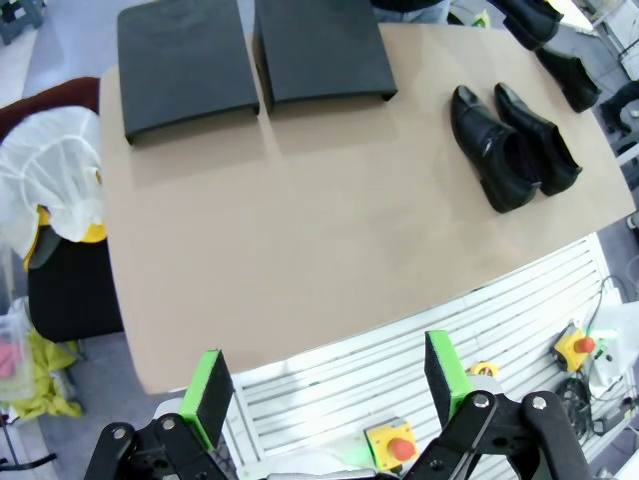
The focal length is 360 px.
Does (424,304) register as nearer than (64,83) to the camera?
Yes

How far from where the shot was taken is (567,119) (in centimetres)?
74.6

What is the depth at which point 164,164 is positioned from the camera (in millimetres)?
535

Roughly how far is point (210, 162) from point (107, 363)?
1.09 m

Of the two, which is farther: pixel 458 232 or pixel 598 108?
pixel 598 108

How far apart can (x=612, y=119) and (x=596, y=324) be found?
2647 mm

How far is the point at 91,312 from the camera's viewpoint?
897 millimetres

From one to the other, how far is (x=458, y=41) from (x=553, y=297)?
662 mm

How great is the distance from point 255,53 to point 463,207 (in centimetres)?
48.2

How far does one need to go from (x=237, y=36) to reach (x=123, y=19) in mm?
213

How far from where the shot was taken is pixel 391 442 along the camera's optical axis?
21.59 inches

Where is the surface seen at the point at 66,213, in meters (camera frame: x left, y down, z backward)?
(0.746, -0.095, -0.880)

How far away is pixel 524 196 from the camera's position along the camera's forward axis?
555mm

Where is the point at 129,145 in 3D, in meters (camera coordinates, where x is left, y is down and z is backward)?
(0.319, -0.167, -0.532)

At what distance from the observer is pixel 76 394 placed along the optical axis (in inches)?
44.51

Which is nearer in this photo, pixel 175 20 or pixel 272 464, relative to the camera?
pixel 175 20

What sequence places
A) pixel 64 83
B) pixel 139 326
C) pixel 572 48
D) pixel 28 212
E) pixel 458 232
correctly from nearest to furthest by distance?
pixel 139 326, pixel 458 232, pixel 64 83, pixel 28 212, pixel 572 48

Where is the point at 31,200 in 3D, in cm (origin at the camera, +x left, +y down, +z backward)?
(82.5, -12.9, -79.5)

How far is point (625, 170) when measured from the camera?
1947mm

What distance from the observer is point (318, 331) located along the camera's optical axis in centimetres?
51.2

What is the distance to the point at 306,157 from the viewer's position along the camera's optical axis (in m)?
0.58

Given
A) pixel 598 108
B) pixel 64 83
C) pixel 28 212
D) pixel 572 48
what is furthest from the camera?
pixel 572 48

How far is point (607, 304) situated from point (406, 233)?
696 millimetres
